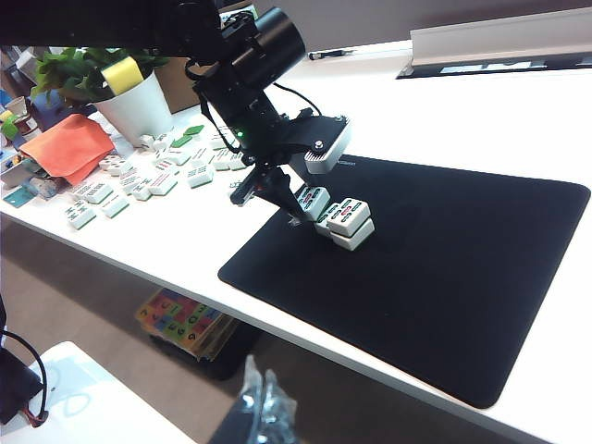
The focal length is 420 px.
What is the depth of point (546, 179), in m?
0.490
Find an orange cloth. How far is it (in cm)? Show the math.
Location: (69, 144)
Endpoints: (45, 170), (94, 121)
Apparent size = √((94 − 45)² + (170 − 121)²) = 69 px
Actual size ≈ 15.5 cm
Distance from the camera = focal length × actual size / apparent size = 420 × 15.5 / 69 = 94.3 cm
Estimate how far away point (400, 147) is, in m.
0.648
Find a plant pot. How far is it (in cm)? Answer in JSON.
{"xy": [144, 105], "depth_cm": 92.8}
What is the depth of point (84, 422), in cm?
45.6
